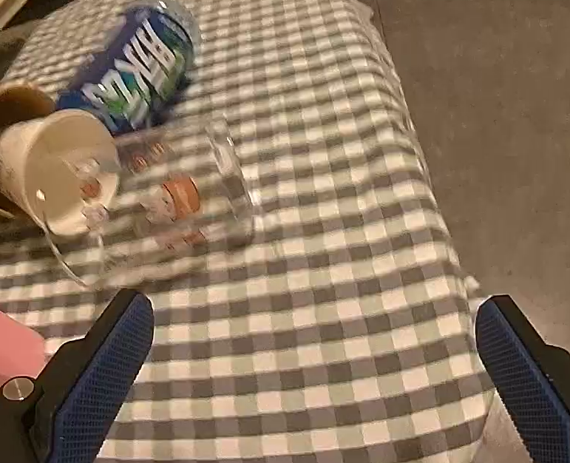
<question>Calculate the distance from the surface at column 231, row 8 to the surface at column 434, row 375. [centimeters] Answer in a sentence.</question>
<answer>Taking depth into account, the surface at column 231, row 8 and the surface at column 434, row 375 are 35.8 cm apart.</answer>
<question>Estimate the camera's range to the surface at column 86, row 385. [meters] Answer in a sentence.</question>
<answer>The distance from the camera to the surface at column 86, row 385 is 0.080 m.</answer>
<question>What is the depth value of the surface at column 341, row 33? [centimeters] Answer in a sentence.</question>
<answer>In camera coordinates, the surface at column 341, row 33 has a depth of 32.0 cm.</answer>
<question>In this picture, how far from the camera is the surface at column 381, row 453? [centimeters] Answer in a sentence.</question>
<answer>The camera is separated from the surface at column 381, row 453 by 16.1 cm.</answer>
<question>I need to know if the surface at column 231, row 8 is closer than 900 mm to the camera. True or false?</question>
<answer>True.</answer>
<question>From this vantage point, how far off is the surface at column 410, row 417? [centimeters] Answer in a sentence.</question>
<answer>The distance from the camera to the surface at column 410, row 417 is 16.6 cm.</answer>
